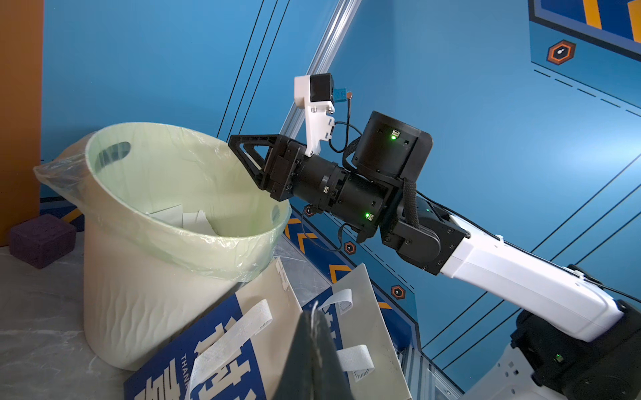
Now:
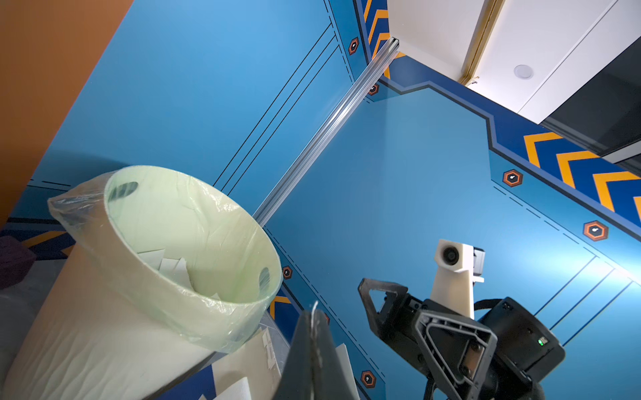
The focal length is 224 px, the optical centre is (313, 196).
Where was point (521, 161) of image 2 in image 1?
[575, 26]
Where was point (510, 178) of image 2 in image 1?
[557, 53]
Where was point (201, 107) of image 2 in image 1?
[175, 49]
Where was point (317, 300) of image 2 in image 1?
[342, 231]
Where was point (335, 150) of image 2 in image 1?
[338, 71]
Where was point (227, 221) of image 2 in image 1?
[230, 167]
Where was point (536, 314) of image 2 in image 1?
[579, 209]
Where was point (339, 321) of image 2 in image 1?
[365, 246]
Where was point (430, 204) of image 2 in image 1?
[453, 110]
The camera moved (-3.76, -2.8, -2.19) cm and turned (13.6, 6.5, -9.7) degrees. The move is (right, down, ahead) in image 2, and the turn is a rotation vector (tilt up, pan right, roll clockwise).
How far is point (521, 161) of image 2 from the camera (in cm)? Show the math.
Match in image 1: (575, 26)
Lens distortion: small, but non-square pixels can throw off triangulation
Depth ≈ 61.2 cm
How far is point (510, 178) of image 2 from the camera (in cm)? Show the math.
Match in image 1: (557, 53)
Lens distortion: small, but non-square pixels can throw off triangulation
Depth ≈ 61.5 cm
